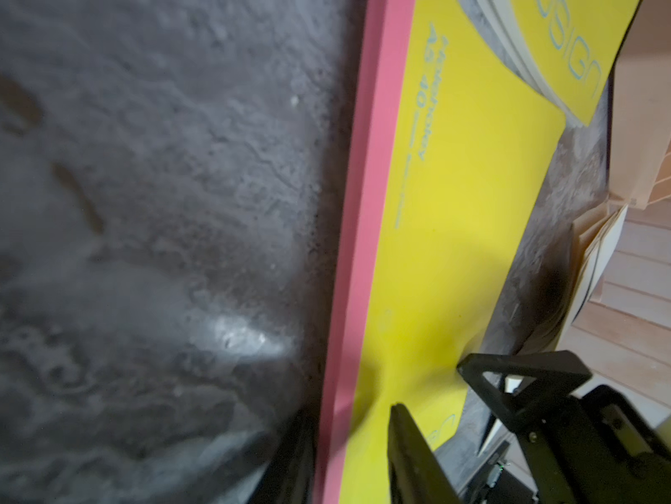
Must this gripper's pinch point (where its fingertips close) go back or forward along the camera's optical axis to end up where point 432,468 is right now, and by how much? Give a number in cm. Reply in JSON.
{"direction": "back", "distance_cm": 2.9}

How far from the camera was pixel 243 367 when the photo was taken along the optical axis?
0.236 feet

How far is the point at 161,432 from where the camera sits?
63mm

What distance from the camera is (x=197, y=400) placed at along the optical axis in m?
0.07

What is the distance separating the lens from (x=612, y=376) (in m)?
0.59

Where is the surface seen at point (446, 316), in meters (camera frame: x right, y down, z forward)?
(0.055, 0.030, 0.135)

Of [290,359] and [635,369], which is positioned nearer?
[290,359]

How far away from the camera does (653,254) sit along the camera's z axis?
1.860 feet

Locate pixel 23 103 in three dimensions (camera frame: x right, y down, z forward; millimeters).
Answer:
(-40, -18, 39)

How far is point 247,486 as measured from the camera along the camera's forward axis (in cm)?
8.6

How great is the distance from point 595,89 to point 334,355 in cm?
19.4

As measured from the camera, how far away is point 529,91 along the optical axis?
4.57 inches

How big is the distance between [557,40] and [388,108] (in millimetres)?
100

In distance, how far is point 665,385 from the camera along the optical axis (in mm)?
530

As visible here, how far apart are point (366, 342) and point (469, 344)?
0.380ft

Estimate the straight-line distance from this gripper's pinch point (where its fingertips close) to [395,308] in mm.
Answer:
38

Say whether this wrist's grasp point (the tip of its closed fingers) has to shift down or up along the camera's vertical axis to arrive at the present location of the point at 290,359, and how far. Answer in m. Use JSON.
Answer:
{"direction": "up", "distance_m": 0.023}

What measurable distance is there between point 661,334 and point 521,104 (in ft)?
2.52

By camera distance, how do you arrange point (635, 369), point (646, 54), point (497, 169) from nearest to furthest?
point (497, 169)
point (646, 54)
point (635, 369)

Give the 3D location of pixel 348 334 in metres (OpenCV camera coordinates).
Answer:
(0.004, 0.022, 0.078)

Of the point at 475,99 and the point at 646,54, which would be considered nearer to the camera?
the point at 475,99

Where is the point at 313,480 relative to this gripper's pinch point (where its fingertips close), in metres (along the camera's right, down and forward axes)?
(-0.013, 0.020, 0.000)

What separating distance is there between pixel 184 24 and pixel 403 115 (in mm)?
50

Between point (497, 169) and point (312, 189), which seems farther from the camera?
point (497, 169)

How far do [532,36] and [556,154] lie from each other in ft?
0.41

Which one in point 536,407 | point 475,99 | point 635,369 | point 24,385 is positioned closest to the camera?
point 24,385

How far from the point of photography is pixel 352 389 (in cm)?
8.8
